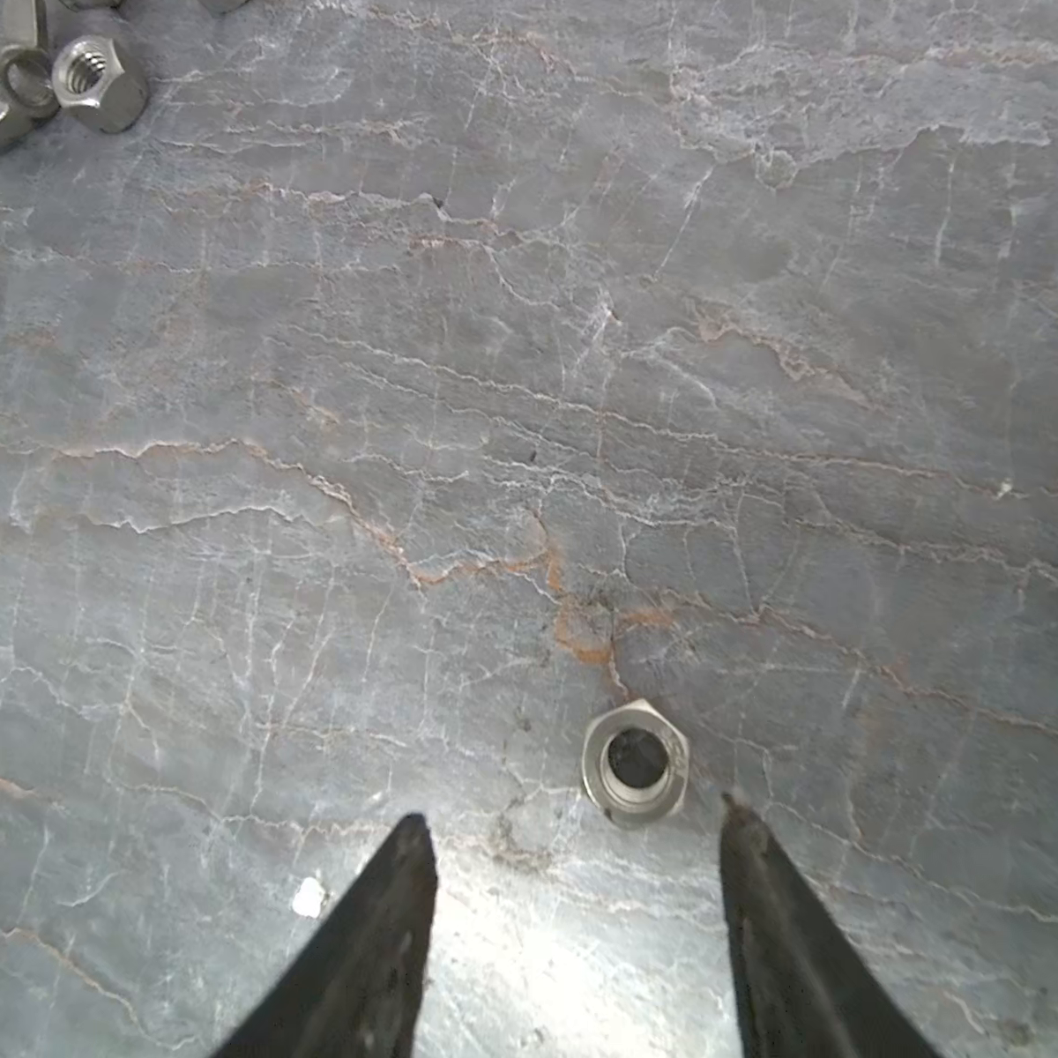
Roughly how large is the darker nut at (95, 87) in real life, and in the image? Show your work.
Physical size ≈ 2.7 cm
Edge pixels: (69, 114), (130, 52)
Apparent size = sqrt((130 - 69)^2 + (114 - 52)^2) = 87 px
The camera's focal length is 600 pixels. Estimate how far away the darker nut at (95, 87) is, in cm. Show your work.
Depth = focal length * physical size / apparent size = 600 * 2.7 / 87 = 18.6 cm
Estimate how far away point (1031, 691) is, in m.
0.132
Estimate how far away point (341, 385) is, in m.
0.172
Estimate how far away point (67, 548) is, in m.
0.180
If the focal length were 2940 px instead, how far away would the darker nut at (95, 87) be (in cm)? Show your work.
Depth = focal length * physical size / apparent size = 2940 * 2.7 / 87 = 91.2 cm
